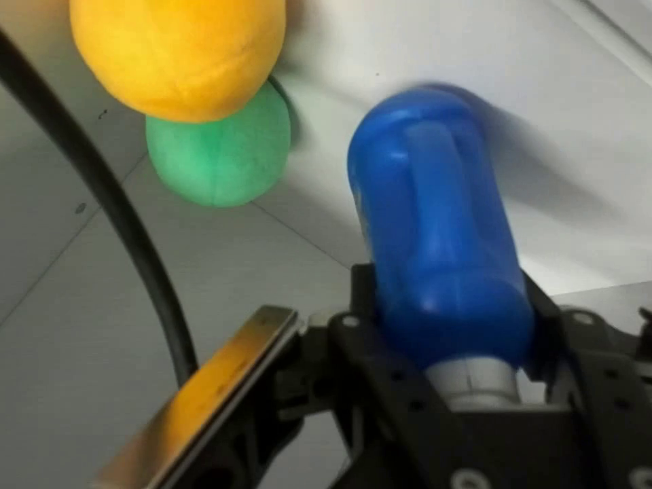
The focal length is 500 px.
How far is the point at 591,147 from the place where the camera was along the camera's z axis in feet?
0.52

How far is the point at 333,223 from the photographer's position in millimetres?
326

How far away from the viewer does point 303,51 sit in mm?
201

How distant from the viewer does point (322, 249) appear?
1.211 feet

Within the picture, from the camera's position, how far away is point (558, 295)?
9.32 inches

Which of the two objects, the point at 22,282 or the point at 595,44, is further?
the point at 22,282

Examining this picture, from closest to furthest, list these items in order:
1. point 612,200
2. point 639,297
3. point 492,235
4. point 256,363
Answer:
point 256,363
point 492,235
point 612,200
point 639,297

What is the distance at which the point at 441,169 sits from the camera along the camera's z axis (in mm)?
136

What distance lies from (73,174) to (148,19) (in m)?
0.15

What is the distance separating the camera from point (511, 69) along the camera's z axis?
152mm

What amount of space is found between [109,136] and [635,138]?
0.821ft

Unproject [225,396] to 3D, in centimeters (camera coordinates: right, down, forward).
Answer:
(-1.9, 2.9, 9.7)

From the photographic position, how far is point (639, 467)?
0.07 m

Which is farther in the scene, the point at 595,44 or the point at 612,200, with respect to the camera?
the point at 612,200

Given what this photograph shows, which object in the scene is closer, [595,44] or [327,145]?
[595,44]

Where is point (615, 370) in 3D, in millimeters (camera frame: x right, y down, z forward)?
(57, 25, 94)

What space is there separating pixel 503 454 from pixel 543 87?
0.12 metres

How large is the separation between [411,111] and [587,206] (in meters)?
0.08

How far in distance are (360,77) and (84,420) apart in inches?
10.14

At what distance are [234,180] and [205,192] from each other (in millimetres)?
16

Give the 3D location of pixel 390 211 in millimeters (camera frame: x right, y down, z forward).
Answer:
(18, -9, 139)

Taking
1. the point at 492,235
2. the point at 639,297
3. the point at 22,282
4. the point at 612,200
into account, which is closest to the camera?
the point at 492,235

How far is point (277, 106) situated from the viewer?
223 millimetres
